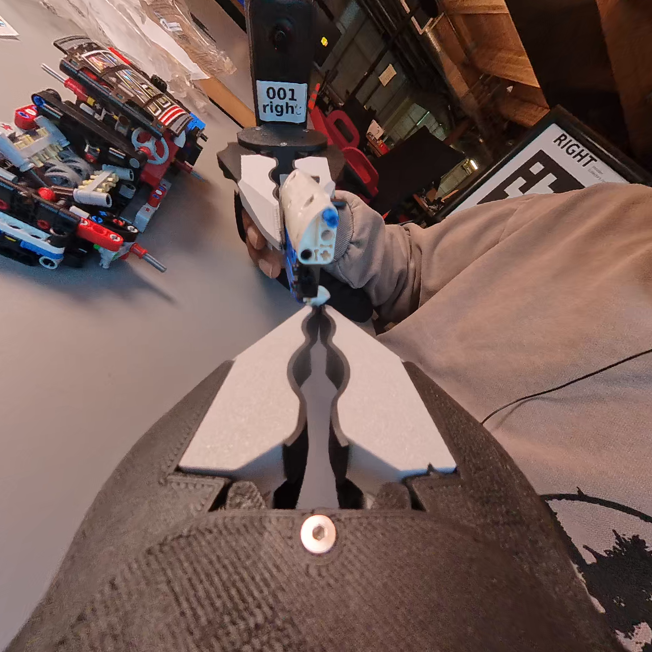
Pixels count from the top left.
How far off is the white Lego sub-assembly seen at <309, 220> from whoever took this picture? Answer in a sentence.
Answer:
The range from the camera to the white Lego sub-assembly seen at <309, 220> is 0.120 m.
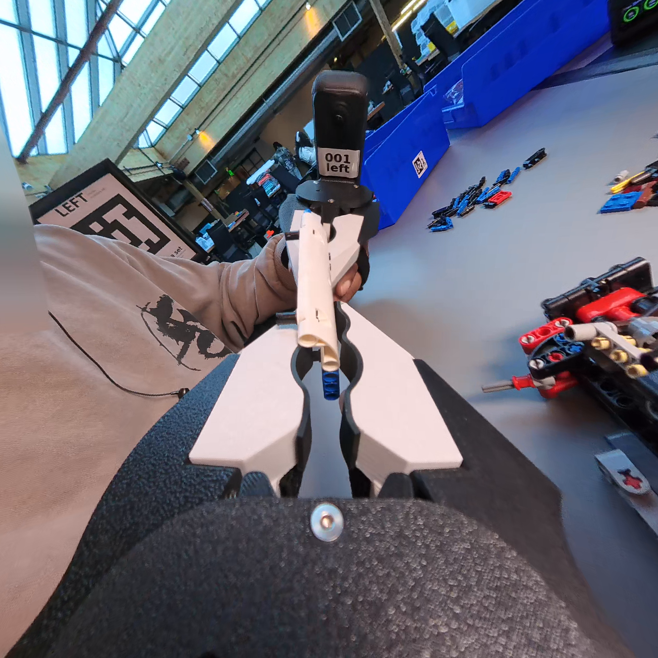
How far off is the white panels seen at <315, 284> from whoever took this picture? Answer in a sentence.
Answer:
The range from the camera to the white panels seen at <315, 284> is 0.115 m.
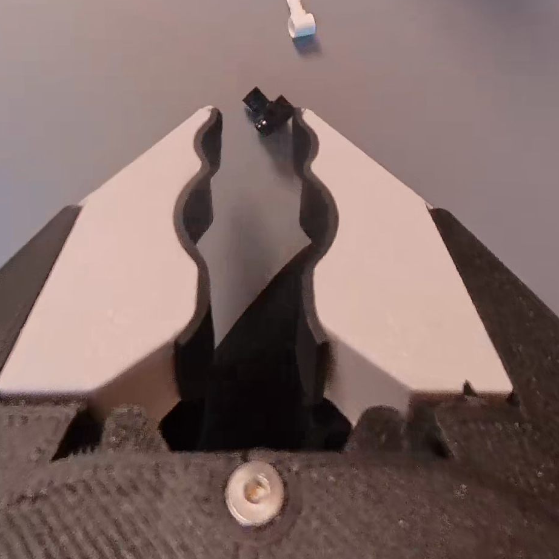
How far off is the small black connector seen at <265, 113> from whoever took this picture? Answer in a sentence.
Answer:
The range from the camera to the small black connector seen at <265, 113> is 0.162 m.
